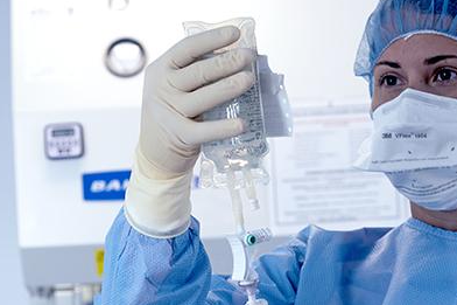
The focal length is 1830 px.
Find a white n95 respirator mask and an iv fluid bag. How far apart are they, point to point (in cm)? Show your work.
White n95 respirator mask: at (437, 147), depth: about 173.9 cm
Iv fluid bag: at (246, 110), depth: about 166.8 cm
Offset across the image: about 18.0 cm
Depth offset = 173.9 - 166.8 = 7.1 cm
Total distance = sqrt(offset across the image^2 + depth offset^2) = sqrt(18.0^2 + 7.1^2) = 19.3 cm
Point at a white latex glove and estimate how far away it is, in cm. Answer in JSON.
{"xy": [181, 126], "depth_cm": 161.5}
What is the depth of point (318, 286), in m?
1.857
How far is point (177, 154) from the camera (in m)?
1.631
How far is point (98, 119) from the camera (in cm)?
241.4
